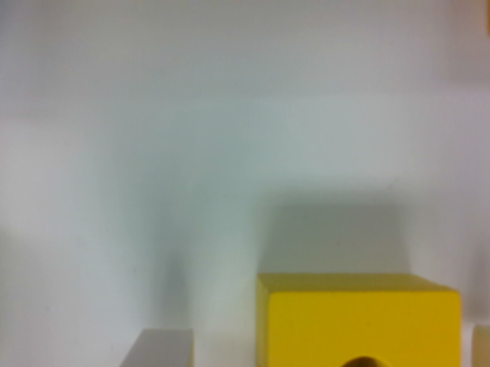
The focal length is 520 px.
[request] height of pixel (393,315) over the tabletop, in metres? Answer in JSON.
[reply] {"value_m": 0.030}
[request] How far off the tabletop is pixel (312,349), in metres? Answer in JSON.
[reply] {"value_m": 0.030}
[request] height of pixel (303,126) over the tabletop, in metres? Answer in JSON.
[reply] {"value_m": 0.000}
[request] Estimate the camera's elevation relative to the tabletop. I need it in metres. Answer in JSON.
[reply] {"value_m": 0.163}
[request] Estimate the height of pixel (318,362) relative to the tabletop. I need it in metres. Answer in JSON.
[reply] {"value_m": 0.031}
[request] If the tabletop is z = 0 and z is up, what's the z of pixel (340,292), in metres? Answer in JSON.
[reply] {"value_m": 0.029}
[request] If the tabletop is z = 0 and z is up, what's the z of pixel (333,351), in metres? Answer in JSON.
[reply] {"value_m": 0.030}
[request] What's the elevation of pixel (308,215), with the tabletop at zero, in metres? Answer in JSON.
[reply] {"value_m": 0.000}
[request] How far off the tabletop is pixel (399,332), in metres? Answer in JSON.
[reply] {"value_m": 0.030}
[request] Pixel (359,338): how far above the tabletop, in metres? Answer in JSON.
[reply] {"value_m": 0.030}
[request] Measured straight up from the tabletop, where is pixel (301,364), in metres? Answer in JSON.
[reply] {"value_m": 0.031}
